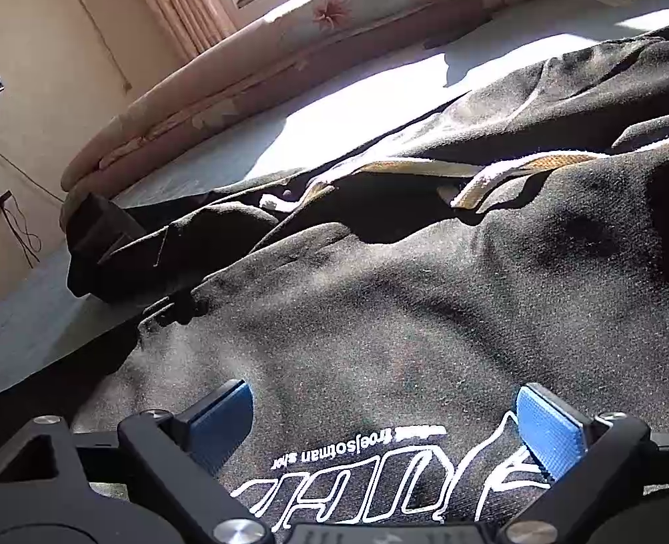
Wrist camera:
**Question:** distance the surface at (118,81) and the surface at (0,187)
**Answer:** ~107 centimetres

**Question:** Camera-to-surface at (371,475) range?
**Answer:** ~16 centimetres

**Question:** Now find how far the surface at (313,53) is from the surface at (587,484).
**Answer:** ~111 centimetres

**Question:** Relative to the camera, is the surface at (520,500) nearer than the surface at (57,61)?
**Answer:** yes

